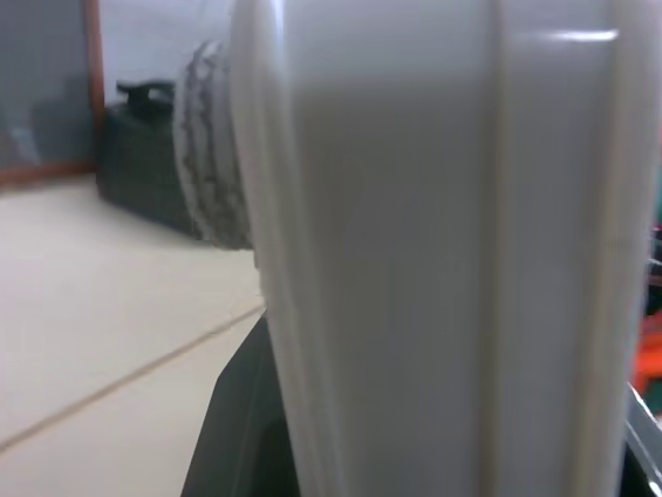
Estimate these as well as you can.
Input: what depth is the point at (427, 150) at
Answer in inches. Return JSON.
Output: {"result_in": 2.1}
Input: What's the depth to the point at (56, 436) in inches? Return JSON.
Output: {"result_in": 11.8}
Input: I want to know how far the point at (416, 70) is from the camera. Answer in inches. Return JSON.
Output: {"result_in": 2.0}
Input: Range to the point at (545, 430) in inches? Return JSON.
Output: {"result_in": 2.4}
Input: Find the distance between the point at (271, 165) and the camera. Answer in inches. Return JSON.
Output: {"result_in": 2.1}
Input: Give me the range from the camera to the point at (80, 47). Answer in inches. Return JSON.
Output: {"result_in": 21.7}
Input: Need depth of the point at (86, 59) from the camera. Answer in inches. Return JSON.
Output: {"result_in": 22.1}
Input: What's the spatial distance between the point at (271, 165) and the point at (545, 430) in inches? Return JSON.
Output: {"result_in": 2.0}
